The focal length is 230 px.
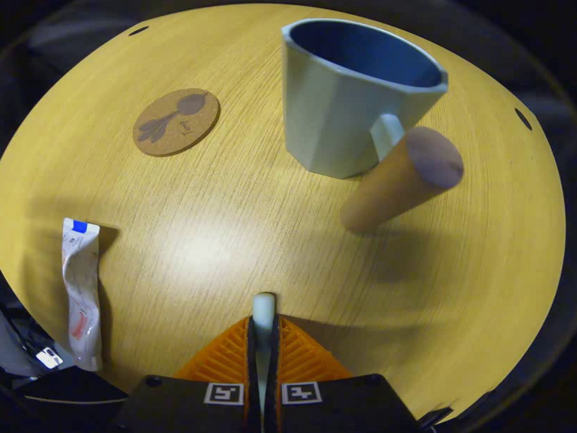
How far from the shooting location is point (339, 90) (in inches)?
2.81

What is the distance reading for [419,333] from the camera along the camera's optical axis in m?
0.129

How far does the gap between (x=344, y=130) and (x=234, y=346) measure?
128mm

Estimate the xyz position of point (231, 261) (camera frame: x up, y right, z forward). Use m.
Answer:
(-0.033, -0.037, 0.142)

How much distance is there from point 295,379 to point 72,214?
240 mm

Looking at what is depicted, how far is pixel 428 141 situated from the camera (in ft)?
0.175

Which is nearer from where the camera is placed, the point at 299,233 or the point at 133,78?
the point at 299,233

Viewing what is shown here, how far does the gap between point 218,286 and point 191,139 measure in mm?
132

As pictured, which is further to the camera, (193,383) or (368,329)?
(368,329)

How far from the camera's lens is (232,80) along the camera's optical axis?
7.23 inches

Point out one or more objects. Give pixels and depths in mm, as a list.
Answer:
- white toothbrush (263,308): 125 mm
- wooden table (208,250): 143 mm
- round cork coaster (176,121): 168 mm
- pale blue cup (349,108): 78 mm
- white toothpaste tube (80,292): 106 mm

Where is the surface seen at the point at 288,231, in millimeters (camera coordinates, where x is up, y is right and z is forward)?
(-11, 0, 148)

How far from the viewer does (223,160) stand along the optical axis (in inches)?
6.34

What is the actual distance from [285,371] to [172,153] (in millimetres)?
184

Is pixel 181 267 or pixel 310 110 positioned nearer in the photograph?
pixel 310 110

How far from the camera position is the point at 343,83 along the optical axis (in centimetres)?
6.7

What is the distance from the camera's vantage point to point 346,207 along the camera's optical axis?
12.8 cm

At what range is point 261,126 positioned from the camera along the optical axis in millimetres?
168
